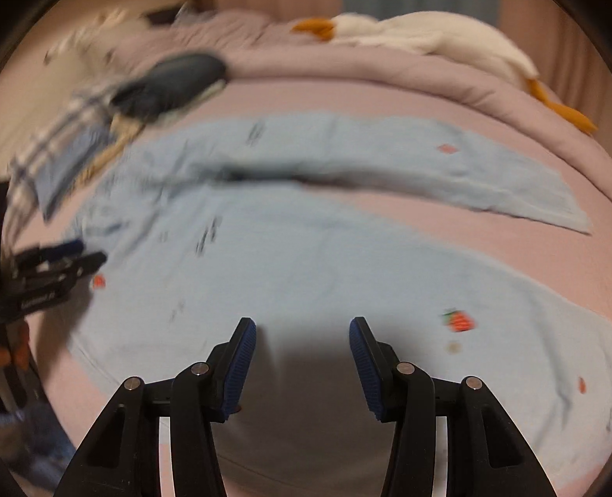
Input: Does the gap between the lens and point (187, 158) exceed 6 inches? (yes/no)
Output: yes
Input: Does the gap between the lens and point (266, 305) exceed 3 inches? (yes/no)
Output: yes
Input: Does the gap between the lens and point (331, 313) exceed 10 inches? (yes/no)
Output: no
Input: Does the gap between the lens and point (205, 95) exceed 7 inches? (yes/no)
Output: yes
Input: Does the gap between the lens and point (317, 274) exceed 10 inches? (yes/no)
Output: no
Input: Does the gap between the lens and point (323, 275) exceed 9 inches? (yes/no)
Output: no
